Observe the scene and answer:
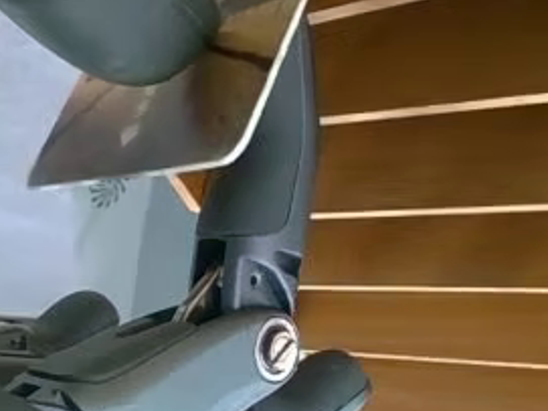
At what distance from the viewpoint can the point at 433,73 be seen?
0.555 feet

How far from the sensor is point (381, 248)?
0.225 metres

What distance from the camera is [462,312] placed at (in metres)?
0.227

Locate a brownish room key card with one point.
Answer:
[217,45]

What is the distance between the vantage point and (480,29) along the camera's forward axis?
0.167 m

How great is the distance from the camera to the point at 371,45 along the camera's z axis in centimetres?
18.1

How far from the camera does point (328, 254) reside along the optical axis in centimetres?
23.4

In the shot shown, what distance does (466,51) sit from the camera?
6.55 inches

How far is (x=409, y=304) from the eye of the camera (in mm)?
236
